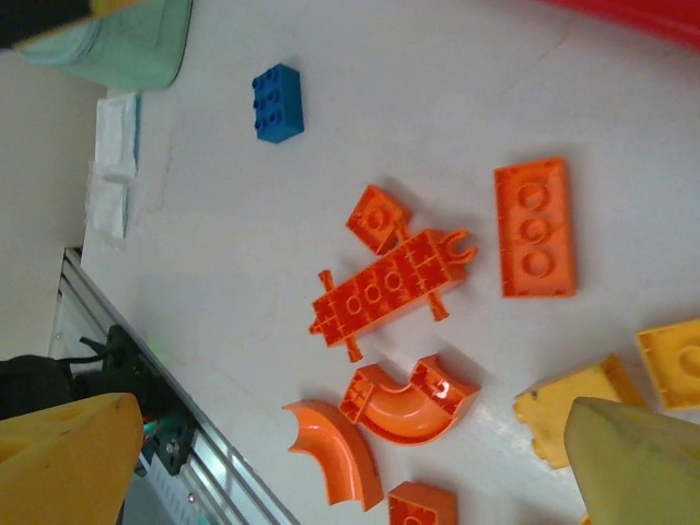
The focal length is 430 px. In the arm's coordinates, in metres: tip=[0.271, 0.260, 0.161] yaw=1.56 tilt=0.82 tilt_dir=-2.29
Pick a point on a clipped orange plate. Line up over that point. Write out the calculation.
Clipped orange plate: at (383, 291)
Going straight down, the gripper lands at: (545, 341)
Gap right in the picture ~ -0.081 m
Gap up in the picture ~ 0.022 m
Picture right, in the arm's axes = (cos(yaw), sin(yaw)) = (cos(1.56), sin(1.56)) = (0.011, 1.000)
Picture up, in the arm's axes = (-sin(yaw), cos(yaw)) = (-1.000, 0.011)
Move = gap right * picture right + gap up * picture up = -0.081 * (0.011, 1.000) + 0.022 * (-1.000, 0.011) = (-0.023, -0.081) m
New position = tip + move = (0.271, 0.260) + (-0.023, -0.081) = (0.248, 0.179) m
Distance to move = sqrt((-0.023)**2 + (-0.081)**2) = 0.084 m
Lined up before the move (within 0.02 m)? 0.084 >= 0.02, so no
